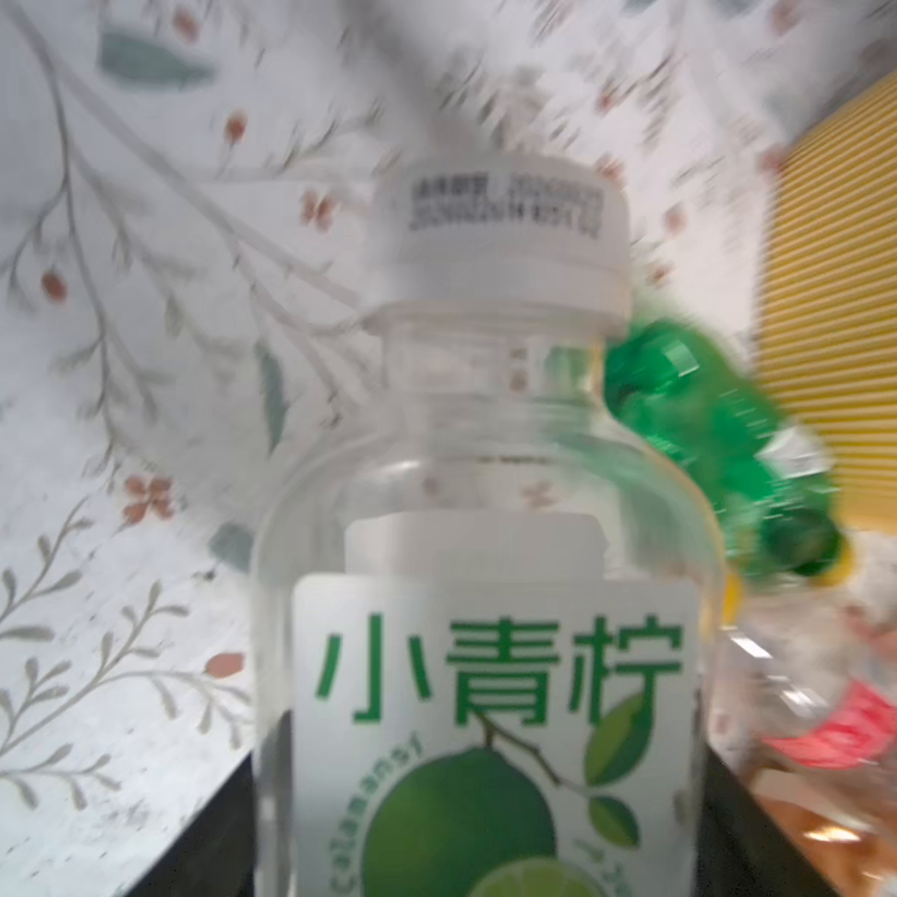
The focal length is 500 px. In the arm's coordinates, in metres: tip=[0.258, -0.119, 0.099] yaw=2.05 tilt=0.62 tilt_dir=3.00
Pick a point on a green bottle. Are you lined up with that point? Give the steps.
Green bottle: pixel (751, 456)
Spot straight below the gripper: (370, 611)
Offset right in the picture ≈ 0.137 m
Offset up in the picture ≈ 0.051 m
Picture right, in the arm's axes = (cos(yaw), sin(yaw)) = (cos(2.05), sin(2.05)) = (-0.461, 0.887)
Picture up, in the arm's axes = (-sin(yaw), cos(yaw)) = (-0.887, -0.461)
Move = offset right * picture right + offset up * picture up = 0.137 * (-0.461, 0.887) + 0.051 * (-0.887, -0.461) = (-0.108, 0.098) m
Goal = tip + move = (0.258, -0.119) + (-0.108, 0.098) = (0.150, -0.021) m
Distance to move = sqrt((-0.108)^2 + 0.098^2) = 0.146 m
Lined up (within 0.02 m)? 0.146 >= 0.02, so no
